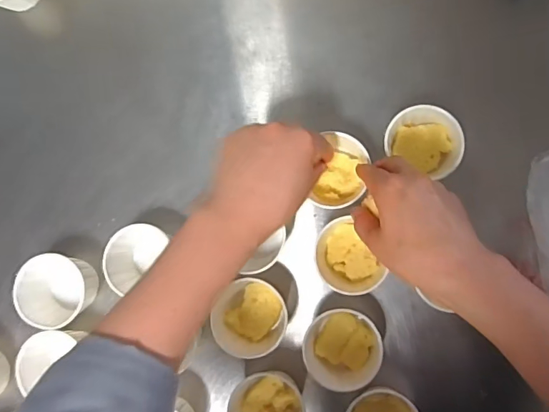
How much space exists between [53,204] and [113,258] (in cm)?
11.2

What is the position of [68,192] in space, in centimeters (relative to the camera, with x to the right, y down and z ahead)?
(-20.8, -1.6, 49.7)

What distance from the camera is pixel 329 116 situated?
0.429m

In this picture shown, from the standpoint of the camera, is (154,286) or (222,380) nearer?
(154,286)

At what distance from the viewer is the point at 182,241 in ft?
1.008

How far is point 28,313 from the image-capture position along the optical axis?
459 millimetres

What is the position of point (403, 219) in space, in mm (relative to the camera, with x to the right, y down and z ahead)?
(88, 9, 300)

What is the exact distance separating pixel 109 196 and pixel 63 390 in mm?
254

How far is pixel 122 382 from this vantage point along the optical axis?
26.6cm

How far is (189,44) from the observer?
477mm

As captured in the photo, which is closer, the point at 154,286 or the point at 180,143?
the point at 154,286

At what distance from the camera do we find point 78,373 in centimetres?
26.8

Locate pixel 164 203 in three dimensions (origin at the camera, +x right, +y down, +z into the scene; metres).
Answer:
(-0.106, -0.004, 0.469)

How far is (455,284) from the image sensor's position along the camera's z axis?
278 millimetres

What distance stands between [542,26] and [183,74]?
1.177 feet

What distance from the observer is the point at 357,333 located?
415 millimetres

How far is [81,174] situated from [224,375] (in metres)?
0.251

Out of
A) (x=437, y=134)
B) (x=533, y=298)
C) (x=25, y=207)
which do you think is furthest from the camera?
(x=25, y=207)

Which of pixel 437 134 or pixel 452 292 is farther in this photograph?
pixel 437 134

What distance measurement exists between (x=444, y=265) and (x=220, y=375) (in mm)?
265

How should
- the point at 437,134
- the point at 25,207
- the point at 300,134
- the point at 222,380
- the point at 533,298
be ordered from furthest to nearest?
1. the point at 25,207
2. the point at 222,380
3. the point at 437,134
4. the point at 300,134
5. the point at 533,298

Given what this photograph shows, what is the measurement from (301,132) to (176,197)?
18.6cm

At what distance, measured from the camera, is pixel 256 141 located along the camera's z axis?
0.327 m
